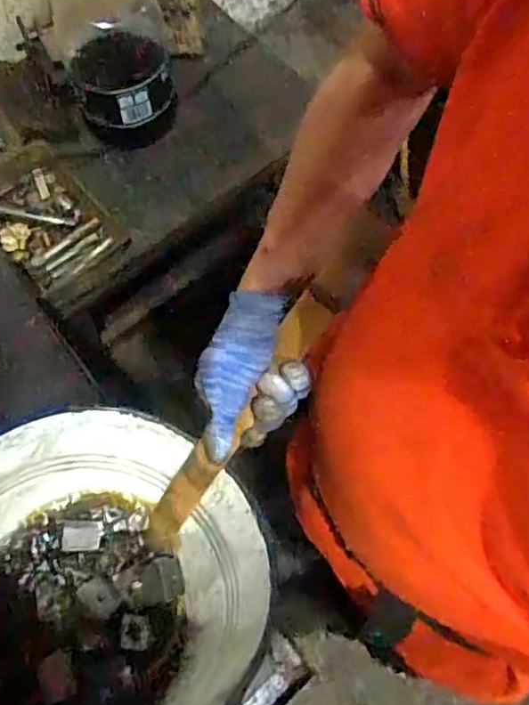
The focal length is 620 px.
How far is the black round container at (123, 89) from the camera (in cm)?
109.3
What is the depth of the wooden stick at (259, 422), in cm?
49.1
